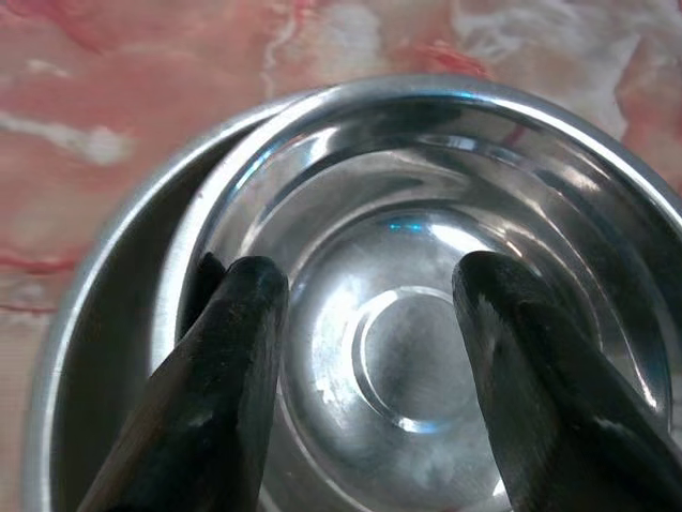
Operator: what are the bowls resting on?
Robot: they're on a surface with a pinkish-red and white marbled pattern.
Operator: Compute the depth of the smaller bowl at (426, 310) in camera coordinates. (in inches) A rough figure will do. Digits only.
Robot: 6
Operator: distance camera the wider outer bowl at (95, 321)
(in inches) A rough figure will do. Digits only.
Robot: 4
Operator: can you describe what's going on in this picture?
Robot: two shiny metal bowls sit on a pink, red and white marbled surface, and the inside of the inner one looks empty. two dark gripper fingers reach in from the bottom of the view, over the bowls.
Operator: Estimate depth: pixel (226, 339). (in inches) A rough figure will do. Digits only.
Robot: 3
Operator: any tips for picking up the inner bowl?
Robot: pinch it firmly by its rim and lift slowly, since the smooth metal could slip.
